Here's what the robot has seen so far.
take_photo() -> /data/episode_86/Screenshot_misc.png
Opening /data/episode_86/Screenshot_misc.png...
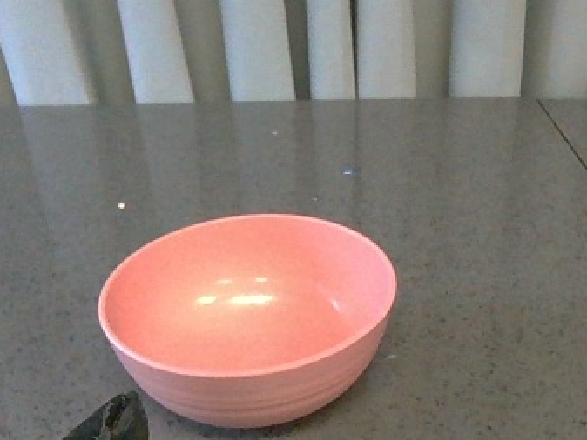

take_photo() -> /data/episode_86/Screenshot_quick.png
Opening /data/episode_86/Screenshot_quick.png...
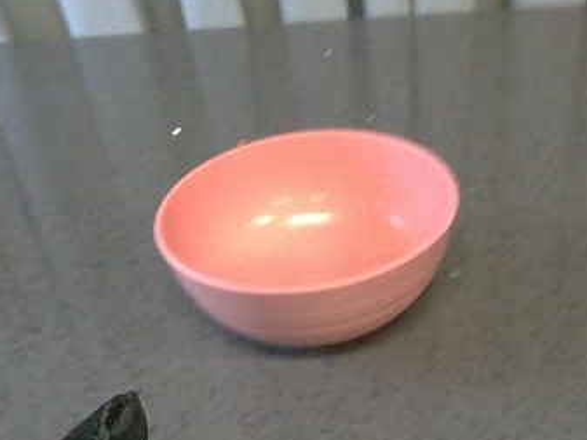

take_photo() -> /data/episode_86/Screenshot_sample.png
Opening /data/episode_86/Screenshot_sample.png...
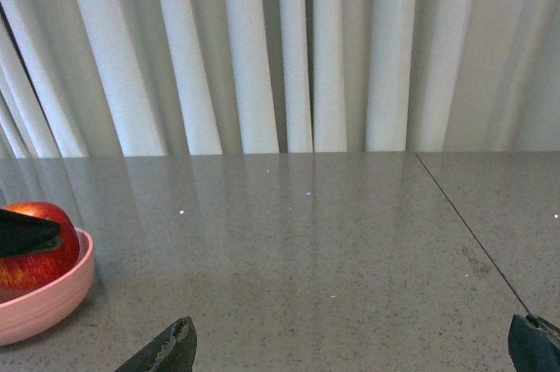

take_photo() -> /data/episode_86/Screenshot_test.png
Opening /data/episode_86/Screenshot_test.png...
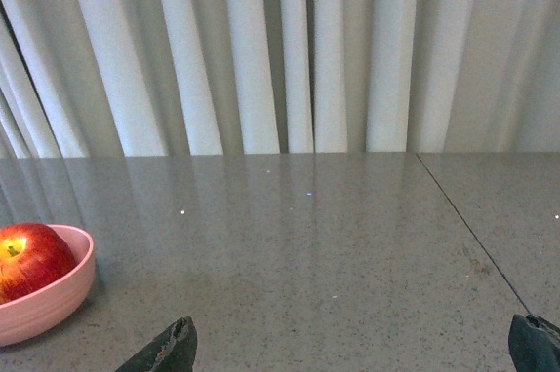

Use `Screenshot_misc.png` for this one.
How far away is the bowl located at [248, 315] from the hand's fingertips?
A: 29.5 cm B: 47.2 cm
A: 29.5 cm
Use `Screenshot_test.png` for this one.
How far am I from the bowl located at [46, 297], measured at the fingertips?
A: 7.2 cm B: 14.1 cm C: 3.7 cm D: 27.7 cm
D: 27.7 cm
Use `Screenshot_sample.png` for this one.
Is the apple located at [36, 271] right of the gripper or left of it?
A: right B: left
B: left
